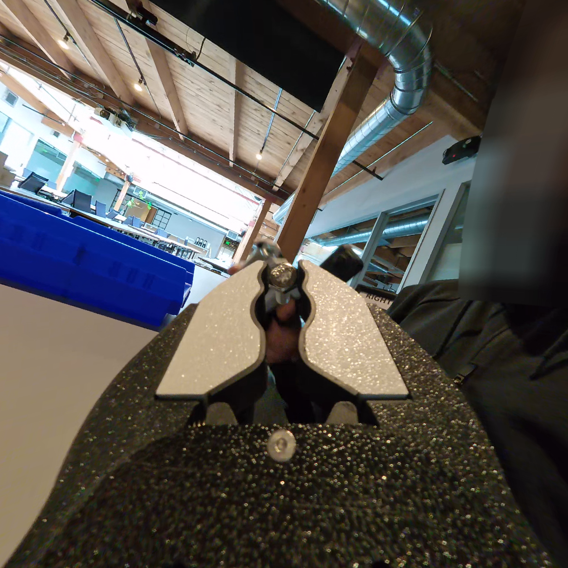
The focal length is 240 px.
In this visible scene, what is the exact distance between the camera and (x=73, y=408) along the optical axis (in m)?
0.172

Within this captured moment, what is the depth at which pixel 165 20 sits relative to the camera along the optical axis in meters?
2.925

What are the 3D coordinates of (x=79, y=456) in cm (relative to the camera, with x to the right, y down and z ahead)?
(-4.4, 3.7, 5.1)

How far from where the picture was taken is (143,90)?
4.544 m

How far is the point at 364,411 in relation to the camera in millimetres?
62

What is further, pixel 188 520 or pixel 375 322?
pixel 375 322

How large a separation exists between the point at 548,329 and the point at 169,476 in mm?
326

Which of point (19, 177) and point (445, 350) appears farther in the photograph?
point (19, 177)

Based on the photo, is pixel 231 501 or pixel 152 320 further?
pixel 152 320

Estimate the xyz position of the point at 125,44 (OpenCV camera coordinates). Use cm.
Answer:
(-241.3, -365.0, 363.6)

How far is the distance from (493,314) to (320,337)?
11.92 inches

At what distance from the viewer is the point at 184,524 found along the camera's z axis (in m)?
0.040

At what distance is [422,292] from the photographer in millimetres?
400

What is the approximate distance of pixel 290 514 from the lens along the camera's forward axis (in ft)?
0.135

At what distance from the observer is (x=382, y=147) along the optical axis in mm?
3514

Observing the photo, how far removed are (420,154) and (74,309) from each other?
3709mm

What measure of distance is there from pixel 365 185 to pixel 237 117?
2593mm
